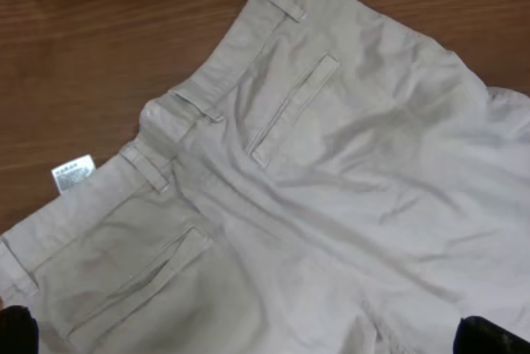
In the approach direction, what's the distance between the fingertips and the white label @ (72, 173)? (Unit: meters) It's 0.290m.
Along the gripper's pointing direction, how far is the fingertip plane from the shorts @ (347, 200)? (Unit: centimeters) 29.7cm from the fingertips.
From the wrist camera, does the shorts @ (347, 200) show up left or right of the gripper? The shorts @ (347, 200)? right.
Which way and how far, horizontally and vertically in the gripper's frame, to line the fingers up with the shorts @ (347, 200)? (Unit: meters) The gripper should go 0.094m right and 0.133m down.
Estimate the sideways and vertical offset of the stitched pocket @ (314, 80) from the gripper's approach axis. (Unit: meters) You'd move 0.066m right and 0.034m down.
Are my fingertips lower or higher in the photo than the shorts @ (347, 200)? In the photo, the fingertips appear lower than the shorts @ (347, 200).
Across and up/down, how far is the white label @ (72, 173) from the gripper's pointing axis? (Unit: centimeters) Move the gripper 16.2cm left and 10.1cm down.
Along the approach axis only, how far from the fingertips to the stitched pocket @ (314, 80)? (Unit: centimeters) Around 36.4cm forward.
